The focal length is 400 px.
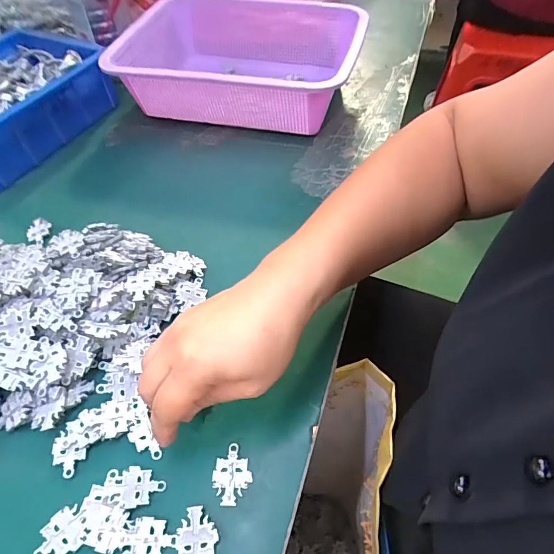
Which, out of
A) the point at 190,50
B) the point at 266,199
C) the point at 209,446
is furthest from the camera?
the point at 190,50

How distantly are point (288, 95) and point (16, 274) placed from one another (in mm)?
320

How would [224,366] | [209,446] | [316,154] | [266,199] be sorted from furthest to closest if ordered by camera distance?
[316,154]
[266,199]
[209,446]
[224,366]

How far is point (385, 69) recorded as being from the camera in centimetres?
61.9

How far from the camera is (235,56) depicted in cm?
60.6

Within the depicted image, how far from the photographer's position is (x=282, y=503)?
0.257 metres

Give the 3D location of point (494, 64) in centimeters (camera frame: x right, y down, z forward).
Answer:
(67.1, -65.5, 124.2)

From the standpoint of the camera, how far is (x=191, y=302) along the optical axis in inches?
13.84

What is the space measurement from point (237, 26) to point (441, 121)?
40.7cm

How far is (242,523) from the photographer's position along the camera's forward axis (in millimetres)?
250

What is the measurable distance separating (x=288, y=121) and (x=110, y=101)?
10.00 inches

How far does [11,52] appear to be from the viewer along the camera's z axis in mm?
547

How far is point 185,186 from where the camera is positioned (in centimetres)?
44.7

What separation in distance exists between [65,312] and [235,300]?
153 mm

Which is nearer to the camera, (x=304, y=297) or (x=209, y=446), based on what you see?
(x=304, y=297)

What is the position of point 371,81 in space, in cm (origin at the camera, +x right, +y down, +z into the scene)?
(13.9, -28.7, 59.1)

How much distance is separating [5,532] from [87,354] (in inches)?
4.78

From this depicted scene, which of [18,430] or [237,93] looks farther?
[237,93]

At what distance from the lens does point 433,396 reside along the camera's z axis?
0.228 metres

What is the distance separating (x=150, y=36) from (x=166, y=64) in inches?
1.99

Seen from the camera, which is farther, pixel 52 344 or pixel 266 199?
pixel 266 199

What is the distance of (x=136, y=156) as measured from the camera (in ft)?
1.623

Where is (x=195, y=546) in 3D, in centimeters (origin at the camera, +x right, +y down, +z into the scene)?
(-5.0, 16.5, 24.0)
